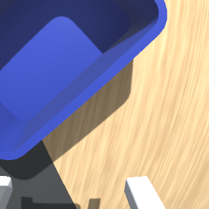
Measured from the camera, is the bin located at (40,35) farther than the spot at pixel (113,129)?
Nope.
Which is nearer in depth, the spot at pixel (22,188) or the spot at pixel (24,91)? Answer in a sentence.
Of the spot at pixel (22,188) and the spot at pixel (24,91), the camera is closer to the spot at pixel (24,91).
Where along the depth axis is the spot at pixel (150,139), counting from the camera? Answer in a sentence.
The spot at pixel (150,139) has a depth from the camera of 0.25 m.
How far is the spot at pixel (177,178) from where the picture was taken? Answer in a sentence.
The range from the camera to the spot at pixel (177,178) is 0.27 m.
